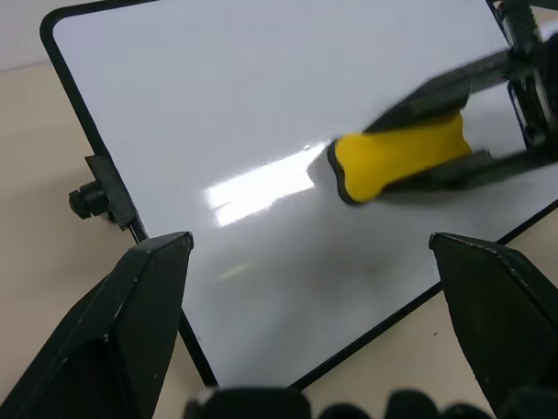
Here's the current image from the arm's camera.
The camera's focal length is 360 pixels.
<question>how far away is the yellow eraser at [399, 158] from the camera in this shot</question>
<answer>168mm</answer>
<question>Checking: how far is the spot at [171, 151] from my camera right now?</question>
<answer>156mm</answer>
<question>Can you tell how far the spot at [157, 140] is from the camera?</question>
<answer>155mm</answer>
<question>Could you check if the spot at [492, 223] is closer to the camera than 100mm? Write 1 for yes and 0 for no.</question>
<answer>0</answer>
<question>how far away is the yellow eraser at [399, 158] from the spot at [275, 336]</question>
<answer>98mm</answer>
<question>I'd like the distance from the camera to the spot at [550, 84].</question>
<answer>140mm</answer>
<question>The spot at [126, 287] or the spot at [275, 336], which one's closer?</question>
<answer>the spot at [126, 287]</answer>
